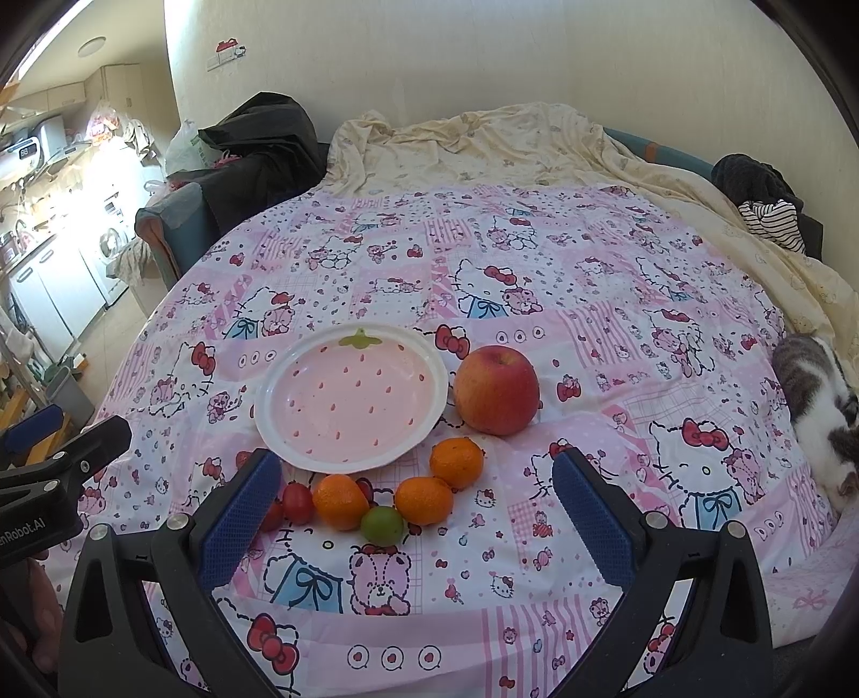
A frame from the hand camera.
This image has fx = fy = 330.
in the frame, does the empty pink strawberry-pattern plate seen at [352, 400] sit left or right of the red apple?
left
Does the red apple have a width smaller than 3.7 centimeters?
no
